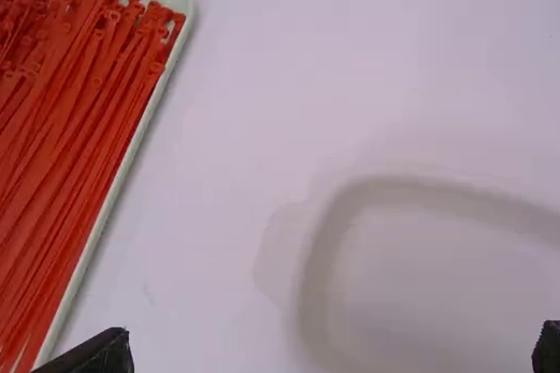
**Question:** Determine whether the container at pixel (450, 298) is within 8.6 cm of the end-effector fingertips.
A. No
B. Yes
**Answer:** A

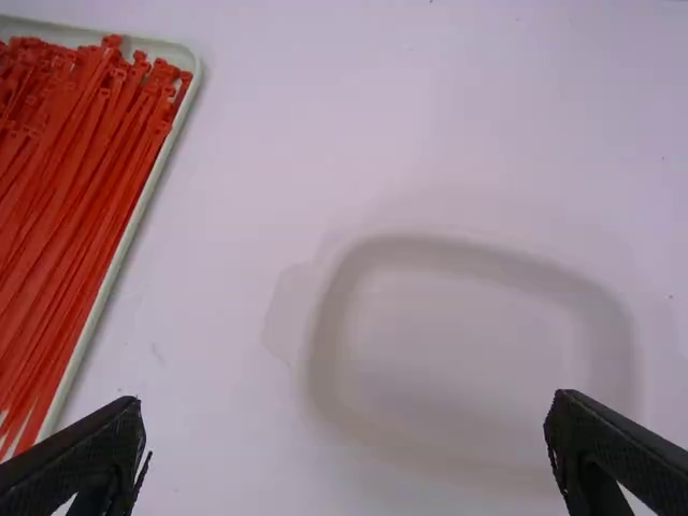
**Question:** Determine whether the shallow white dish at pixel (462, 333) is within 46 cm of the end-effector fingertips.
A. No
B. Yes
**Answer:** B

